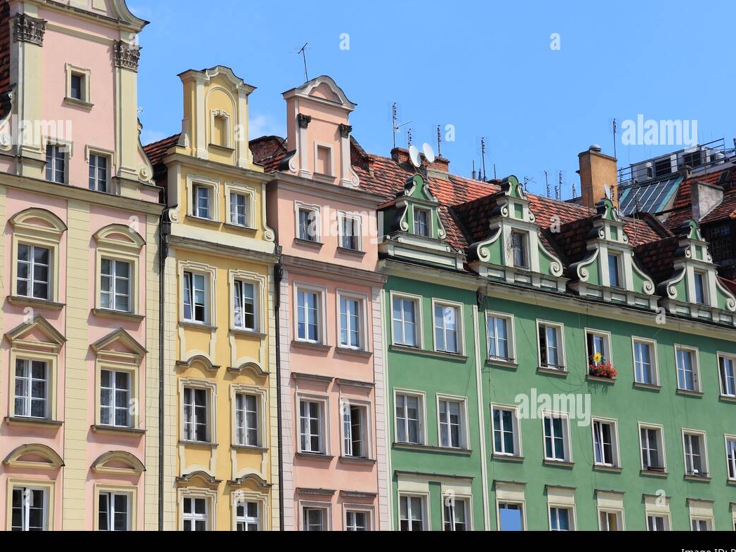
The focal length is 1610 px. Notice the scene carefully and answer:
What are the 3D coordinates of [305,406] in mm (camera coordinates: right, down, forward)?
(-1892, 3985, 48871)

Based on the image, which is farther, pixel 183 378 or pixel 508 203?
pixel 508 203

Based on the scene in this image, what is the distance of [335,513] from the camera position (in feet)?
158

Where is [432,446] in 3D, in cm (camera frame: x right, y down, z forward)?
(207, 544, 5138)

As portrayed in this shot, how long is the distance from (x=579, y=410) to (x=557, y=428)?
51.4 inches

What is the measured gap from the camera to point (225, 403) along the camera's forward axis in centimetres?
4659

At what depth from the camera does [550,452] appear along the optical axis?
5504cm

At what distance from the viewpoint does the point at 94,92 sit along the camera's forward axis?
4643 centimetres

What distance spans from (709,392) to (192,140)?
2407 cm

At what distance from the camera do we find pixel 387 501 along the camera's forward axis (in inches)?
1955

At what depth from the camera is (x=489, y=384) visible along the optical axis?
53732 mm

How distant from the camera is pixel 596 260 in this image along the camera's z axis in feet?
195

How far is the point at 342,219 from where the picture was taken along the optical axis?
52.0 meters

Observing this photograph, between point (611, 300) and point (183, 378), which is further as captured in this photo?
point (611, 300)

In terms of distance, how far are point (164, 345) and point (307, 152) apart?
31.2ft

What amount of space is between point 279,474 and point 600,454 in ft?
46.6

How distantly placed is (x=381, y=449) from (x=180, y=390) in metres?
7.54

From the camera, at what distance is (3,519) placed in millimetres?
41010

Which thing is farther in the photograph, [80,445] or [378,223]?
[378,223]

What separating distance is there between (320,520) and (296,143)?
12.2 meters

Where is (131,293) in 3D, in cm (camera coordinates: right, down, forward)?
(-671, 49, 4548)
